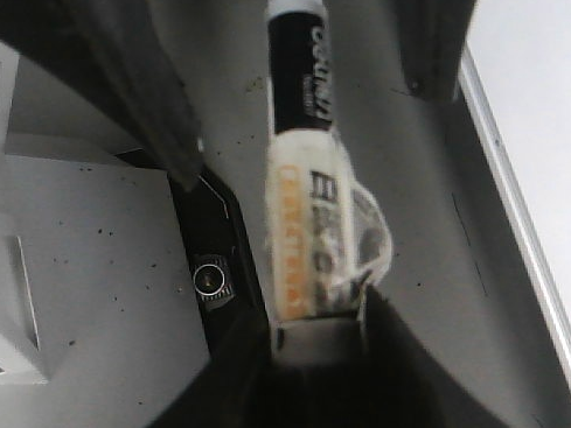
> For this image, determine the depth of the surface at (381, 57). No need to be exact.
From the viewpoint of this photo, the surface at (381, 57) is 118cm away.
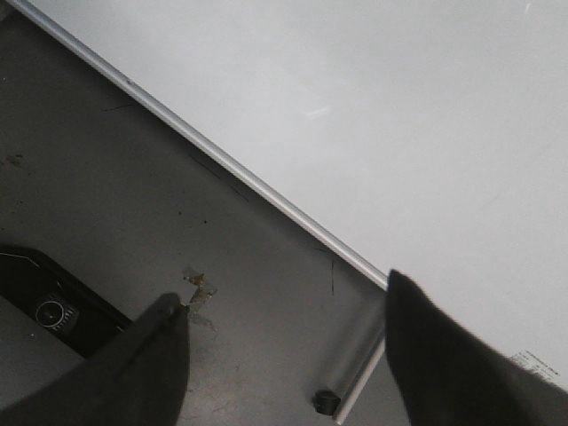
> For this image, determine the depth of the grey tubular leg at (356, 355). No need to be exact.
From the viewpoint of this photo, the grey tubular leg at (356, 355) is 117cm away.
